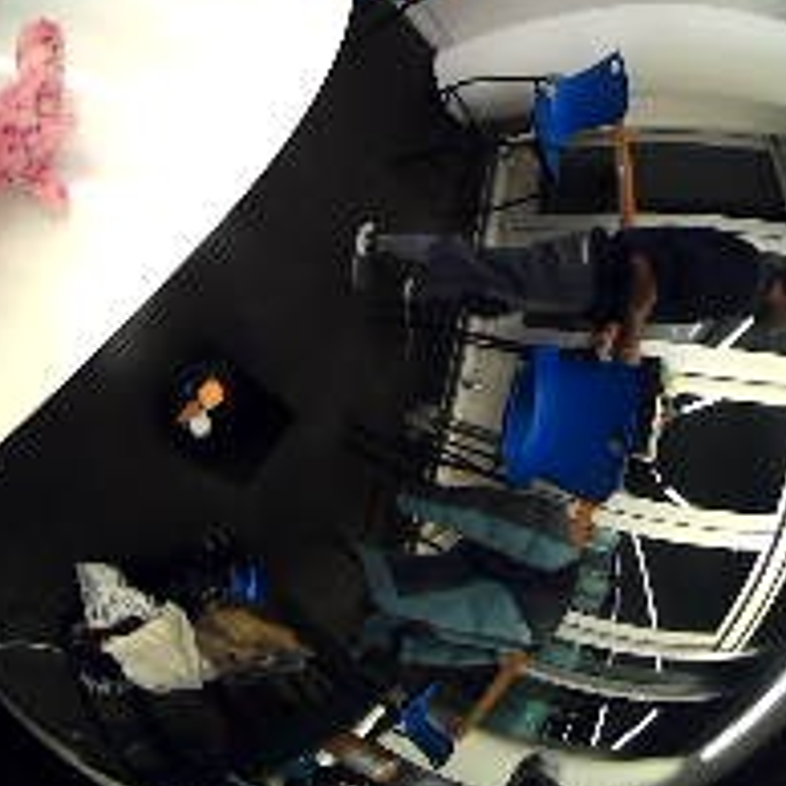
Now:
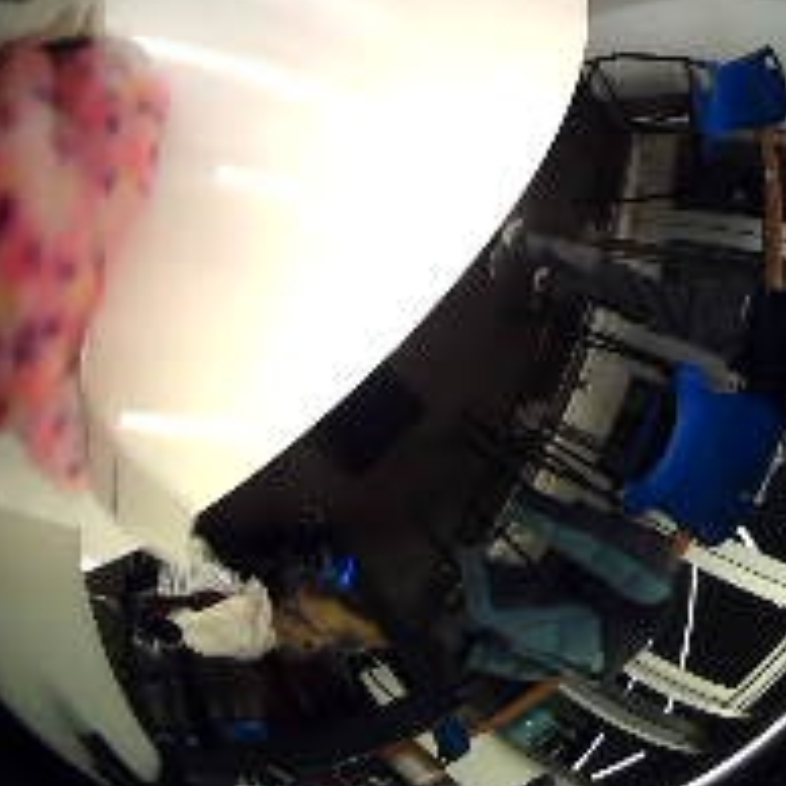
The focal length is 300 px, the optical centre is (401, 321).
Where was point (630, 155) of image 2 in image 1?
[495, 171]
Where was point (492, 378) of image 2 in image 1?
[371, 385]
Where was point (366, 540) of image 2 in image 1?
[277, 559]
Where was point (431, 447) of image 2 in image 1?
[321, 457]
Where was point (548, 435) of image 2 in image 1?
[444, 435]
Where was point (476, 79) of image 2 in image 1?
[186, 145]
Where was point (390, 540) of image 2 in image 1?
[303, 557]
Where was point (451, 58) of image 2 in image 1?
[170, 138]
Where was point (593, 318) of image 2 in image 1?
[468, 321]
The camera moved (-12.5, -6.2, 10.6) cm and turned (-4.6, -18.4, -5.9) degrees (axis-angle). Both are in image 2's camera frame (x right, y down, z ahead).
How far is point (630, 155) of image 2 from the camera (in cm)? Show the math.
Match in image 1: (495, 171)
Lens distortion: too large to triangulate
Depth ≈ 182.7 cm
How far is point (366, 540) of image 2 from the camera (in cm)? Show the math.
Match in image 1: (277, 559)
Lens distortion: too large to triangulate
Depth ≈ 116.4 cm
